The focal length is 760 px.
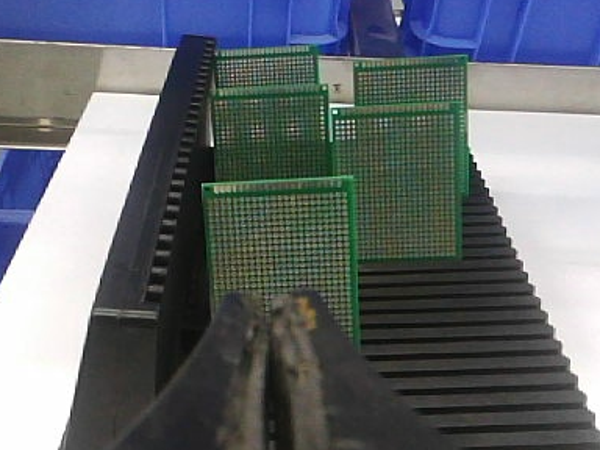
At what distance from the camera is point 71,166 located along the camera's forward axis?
47.5 cm

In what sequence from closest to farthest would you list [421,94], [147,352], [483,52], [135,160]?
[147,352], [421,94], [135,160], [483,52]

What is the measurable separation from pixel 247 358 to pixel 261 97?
11.21 inches

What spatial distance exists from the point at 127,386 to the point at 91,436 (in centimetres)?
2.3

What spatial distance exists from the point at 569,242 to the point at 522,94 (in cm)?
18.1

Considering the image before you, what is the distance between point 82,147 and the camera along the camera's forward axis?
495 mm

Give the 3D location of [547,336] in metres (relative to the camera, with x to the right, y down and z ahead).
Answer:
(0.102, 0.046, 0.327)

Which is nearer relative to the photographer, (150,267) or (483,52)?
(150,267)

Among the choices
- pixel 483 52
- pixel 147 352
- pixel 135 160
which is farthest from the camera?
pixel 483 52

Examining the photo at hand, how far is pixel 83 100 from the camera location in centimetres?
57.5

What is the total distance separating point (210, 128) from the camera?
1.247 ft

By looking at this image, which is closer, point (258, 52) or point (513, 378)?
point (513, 378)

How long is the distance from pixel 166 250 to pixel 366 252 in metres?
0.133

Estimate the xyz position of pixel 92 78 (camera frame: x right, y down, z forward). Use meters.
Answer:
(-0.155, -0.110, 0.564)

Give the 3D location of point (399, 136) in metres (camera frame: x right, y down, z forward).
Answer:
(0.046, -0.041, 0.357)

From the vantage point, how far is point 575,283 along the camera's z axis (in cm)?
41.7

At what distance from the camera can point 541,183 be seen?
503 millimetres

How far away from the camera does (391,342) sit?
1.058 feet

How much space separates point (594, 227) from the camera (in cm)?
46.5

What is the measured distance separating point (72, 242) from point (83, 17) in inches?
8.36

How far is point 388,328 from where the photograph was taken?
33.0 cm

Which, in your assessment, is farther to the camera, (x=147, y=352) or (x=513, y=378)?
(x=513, y=378)

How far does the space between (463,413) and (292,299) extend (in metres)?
0.192
